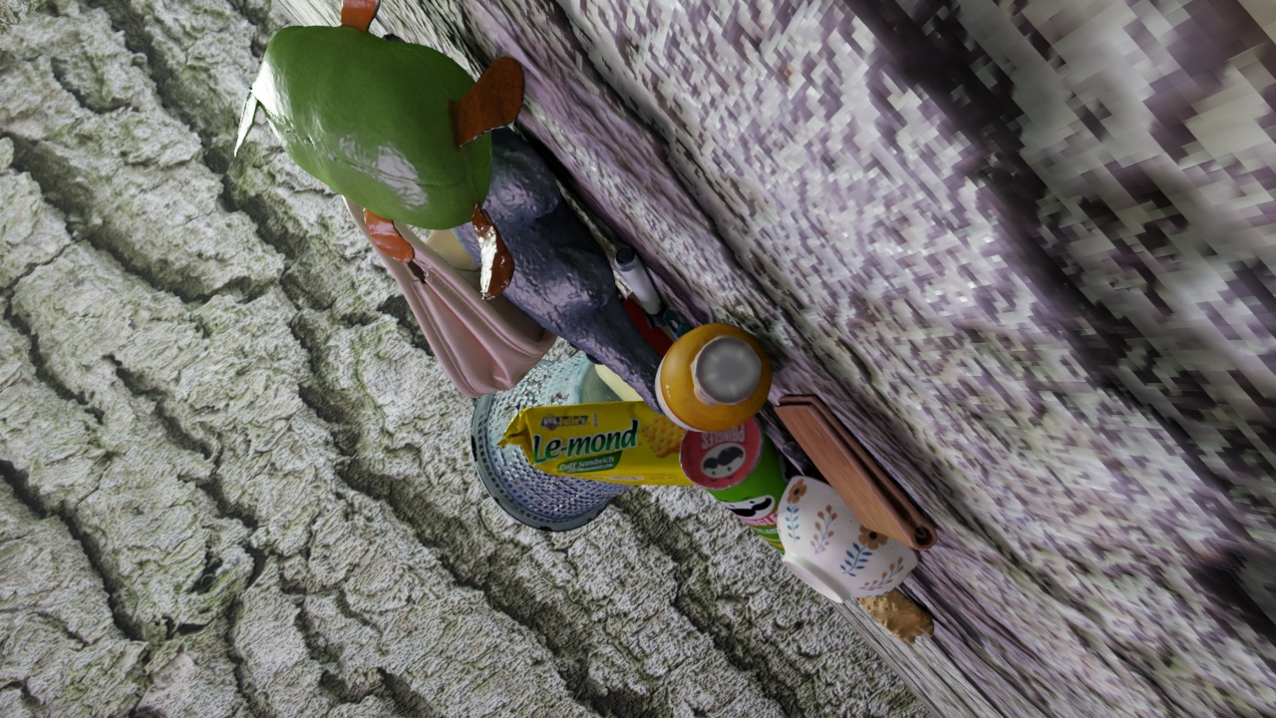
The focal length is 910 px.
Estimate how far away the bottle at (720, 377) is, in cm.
59.0
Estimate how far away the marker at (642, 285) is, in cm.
74.4
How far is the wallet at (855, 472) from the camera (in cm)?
59.0
